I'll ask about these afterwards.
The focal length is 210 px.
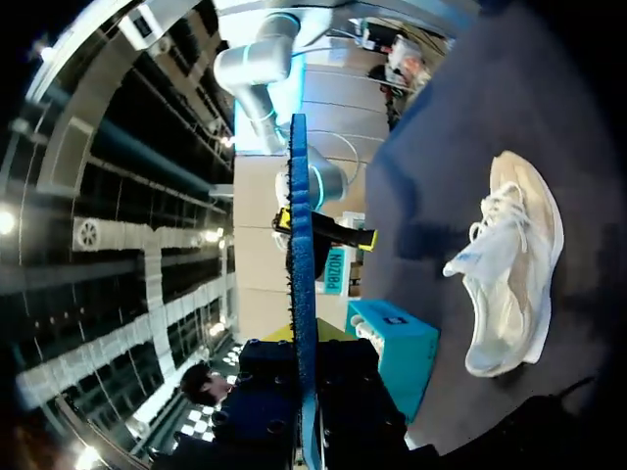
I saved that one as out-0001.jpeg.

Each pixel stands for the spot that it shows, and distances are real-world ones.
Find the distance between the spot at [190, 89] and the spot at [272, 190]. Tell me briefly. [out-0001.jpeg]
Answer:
Roughly 5.34 m.
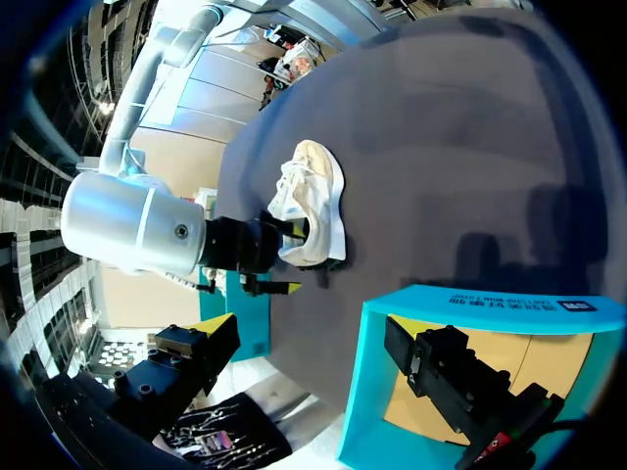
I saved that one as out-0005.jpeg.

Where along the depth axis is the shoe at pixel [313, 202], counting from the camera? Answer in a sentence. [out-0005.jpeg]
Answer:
I'd say 0.36 m.
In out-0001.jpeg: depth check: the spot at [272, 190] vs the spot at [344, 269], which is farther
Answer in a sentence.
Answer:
I think the spot at [272, 190].
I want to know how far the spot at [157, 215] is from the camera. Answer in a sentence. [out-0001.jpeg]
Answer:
I'd say 4.32 m.
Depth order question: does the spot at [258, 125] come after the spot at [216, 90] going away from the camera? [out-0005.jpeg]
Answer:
No.
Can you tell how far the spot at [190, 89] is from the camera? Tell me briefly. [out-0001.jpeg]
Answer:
Approximately 4.08 m.
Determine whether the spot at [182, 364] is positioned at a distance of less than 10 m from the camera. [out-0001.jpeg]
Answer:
Yes.
